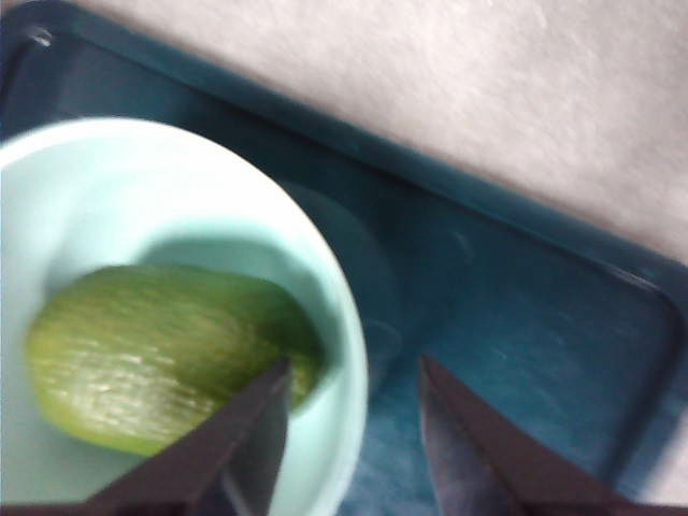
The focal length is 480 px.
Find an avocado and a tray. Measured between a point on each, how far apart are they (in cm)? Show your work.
Avocado: pixel (152, 361), depth ≈ 11.4 cm
Tray: pixel (516, 312), depth ≈ 15.6 cm
Difference across the image ≈ 10.0 cm
Depth difference = 15.6 - 11.4 = 4.2 cm
Total distance = √(difference across the image² + depth difference²) = √(10.0² + 4.2²) = 10.8 cm
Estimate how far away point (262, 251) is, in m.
0.15
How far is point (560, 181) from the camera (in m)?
0.15
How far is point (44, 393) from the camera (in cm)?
12.1
